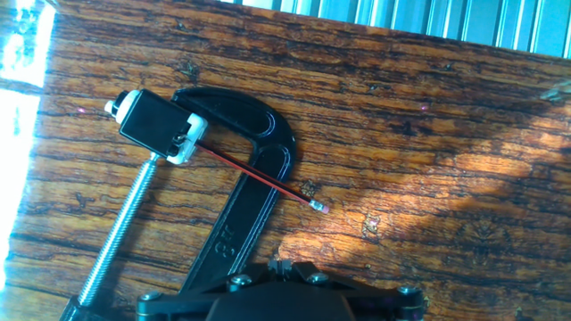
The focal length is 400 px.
Q: Locate a black C-shaped clamp with one point.
A: [254, 152]
